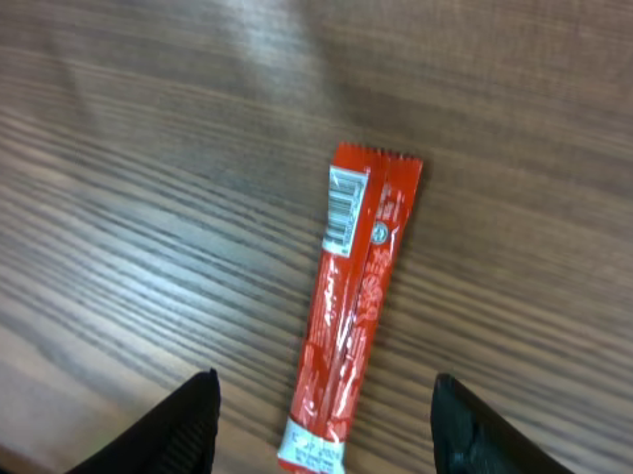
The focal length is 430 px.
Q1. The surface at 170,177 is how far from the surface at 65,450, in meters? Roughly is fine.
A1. 0.19

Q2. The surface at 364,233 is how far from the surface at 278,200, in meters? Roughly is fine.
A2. 0.04

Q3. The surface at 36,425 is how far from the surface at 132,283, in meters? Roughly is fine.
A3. 0.13

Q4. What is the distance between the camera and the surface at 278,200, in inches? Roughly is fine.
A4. 7

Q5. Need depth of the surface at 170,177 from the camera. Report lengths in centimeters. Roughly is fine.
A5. 20

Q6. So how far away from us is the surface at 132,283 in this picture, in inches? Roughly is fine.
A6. 8

